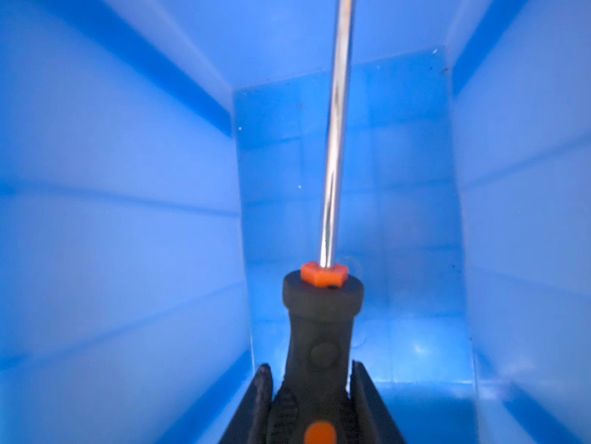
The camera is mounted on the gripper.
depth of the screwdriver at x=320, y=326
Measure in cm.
7.4 cm
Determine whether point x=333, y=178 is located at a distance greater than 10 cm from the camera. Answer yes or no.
no
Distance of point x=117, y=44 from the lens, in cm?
9.1 cm
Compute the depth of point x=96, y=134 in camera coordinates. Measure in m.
0.084 m
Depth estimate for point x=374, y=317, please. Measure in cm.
14.0 cm
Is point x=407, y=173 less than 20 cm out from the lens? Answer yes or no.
yes
